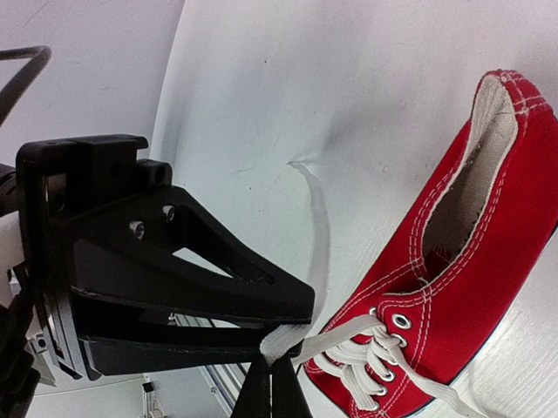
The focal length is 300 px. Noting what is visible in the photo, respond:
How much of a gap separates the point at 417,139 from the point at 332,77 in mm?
88

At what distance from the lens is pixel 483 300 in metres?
0.098

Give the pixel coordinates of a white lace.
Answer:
(301, 335)

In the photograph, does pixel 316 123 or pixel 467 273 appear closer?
pixel 467 273

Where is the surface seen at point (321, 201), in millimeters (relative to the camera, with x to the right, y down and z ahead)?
(38, -6, 230)

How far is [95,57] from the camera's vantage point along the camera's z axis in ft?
1.458

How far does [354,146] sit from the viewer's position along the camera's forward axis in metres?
0.203

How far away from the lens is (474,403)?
12.9cm

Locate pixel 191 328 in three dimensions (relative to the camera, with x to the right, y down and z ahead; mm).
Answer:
(-30, 44, 101)

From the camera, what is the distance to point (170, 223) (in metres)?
0.115

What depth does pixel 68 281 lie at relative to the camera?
2.97 inches

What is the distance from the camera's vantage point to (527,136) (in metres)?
0.072

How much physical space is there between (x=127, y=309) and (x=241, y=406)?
6.3cm

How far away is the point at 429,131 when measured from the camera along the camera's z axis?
15.9 cm

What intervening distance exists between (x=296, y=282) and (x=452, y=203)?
3.74 inches

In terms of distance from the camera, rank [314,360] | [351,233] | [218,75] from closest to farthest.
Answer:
[314,360], [351,233], [218,75]

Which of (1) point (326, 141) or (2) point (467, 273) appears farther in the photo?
(1) point (326, 141)

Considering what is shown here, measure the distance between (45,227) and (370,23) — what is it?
22.7 centimetres
